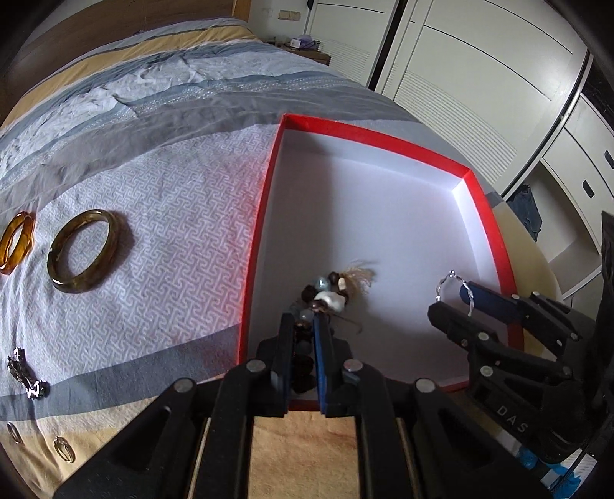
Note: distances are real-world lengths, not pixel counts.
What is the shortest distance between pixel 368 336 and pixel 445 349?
67 millimetres

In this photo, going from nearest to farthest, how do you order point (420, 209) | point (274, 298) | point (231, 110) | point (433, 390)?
1. point (433, 390)
2. point (274, 298)
3. point (420, 209)
4. point (231, 110)

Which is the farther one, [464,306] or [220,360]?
[464,306]

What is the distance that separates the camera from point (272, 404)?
0.062 meters

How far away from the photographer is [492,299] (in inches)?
5.20

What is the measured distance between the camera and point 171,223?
0.482 ft

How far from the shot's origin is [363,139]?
0.191 m

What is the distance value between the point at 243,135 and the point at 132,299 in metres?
0.182

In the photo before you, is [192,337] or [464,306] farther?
[464,306]

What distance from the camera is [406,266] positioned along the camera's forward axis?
0.170 m

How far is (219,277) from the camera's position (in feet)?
0.450

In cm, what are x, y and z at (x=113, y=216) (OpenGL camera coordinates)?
(-14.8, 3.2, -13.6)

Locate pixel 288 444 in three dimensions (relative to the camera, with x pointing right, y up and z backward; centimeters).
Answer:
(-0.8, -9.9, -9.7)

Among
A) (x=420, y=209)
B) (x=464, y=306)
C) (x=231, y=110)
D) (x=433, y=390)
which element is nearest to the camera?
(x=433, y=390)

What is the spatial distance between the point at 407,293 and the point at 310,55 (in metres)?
1.636

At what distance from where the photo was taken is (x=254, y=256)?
0.117 meters

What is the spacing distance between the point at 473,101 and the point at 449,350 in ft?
3.482

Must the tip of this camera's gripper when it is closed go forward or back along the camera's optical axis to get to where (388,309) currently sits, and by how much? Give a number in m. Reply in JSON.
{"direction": "forward", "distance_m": 0.019}

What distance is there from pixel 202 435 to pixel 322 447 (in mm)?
78

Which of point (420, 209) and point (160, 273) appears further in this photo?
point (420, 209)

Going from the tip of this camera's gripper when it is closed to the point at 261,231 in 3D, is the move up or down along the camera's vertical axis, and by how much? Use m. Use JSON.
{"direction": "up", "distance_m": 0.050}

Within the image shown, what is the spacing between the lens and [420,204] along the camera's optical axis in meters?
0.207

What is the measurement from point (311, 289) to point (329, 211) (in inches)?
2.81

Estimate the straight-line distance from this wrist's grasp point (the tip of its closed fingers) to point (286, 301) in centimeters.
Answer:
1.5

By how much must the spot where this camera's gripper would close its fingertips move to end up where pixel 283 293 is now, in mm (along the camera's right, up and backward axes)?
(-12, 14, -7)

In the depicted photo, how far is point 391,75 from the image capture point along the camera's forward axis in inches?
35.93

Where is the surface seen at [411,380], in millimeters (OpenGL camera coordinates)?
(70, -80, -127)
